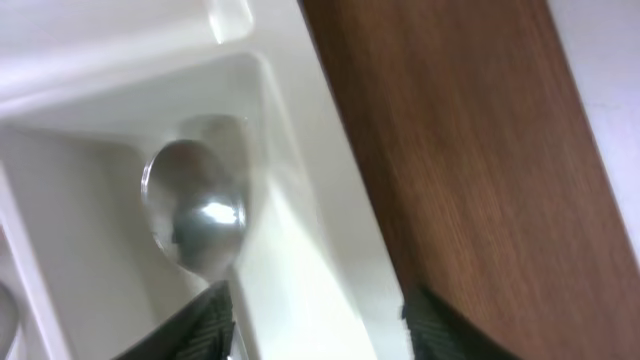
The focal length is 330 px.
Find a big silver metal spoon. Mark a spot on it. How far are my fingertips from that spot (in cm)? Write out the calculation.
Where the fingertips would meet: pixel (316, 298), depth ≈ 9.5 cm
Big silver metal spoon: pixel (192, 198), depth ≈ 15.1 cm
Ahead = object depth - fingertip depth = 15.1 - 9.5 = 5.6 cm
Right of the fingertips ≈ -5.8 cm
Down from the fingertips ≈ -2.6 cm
Distance = sqrt(ahead^2 + right^2 + down^2) = sqrt(5.6^2 + (-5.8)^2 + (-2.6)^2) = 8.5 cm
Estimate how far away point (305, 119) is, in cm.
13.0
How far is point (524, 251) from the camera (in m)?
0.20
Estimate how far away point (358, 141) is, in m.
0.19
